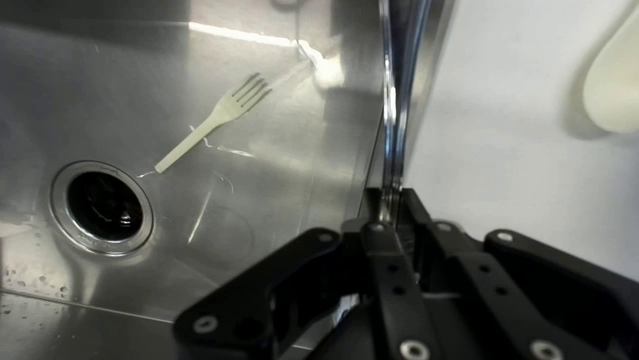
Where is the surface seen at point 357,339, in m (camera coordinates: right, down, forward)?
(0.008, 0.035, 0.082)

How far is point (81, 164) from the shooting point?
39.0 cm

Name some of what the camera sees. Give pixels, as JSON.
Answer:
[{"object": "shiny handle", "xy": [399, 100]}]

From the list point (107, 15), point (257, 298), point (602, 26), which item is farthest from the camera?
point (107, 15)

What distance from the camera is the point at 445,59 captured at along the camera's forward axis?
16.8cm

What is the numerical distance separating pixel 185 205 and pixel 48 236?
17.6 cm

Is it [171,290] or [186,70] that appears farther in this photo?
[171,290]

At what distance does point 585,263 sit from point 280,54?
28.8 cm

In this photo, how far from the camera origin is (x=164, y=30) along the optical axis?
0.329m

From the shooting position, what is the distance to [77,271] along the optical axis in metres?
0.443

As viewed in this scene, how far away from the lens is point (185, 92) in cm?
35.0

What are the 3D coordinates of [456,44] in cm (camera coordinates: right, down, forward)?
(6.0, -6.2, 16.6)

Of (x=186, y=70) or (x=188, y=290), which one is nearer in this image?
(x=186, y=70)

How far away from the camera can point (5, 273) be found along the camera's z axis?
448 millimetres

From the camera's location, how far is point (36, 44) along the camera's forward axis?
341mm

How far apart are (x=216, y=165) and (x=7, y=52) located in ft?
0.713

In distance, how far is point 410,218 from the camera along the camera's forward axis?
145 millimetres

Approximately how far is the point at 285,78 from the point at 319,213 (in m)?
0.143
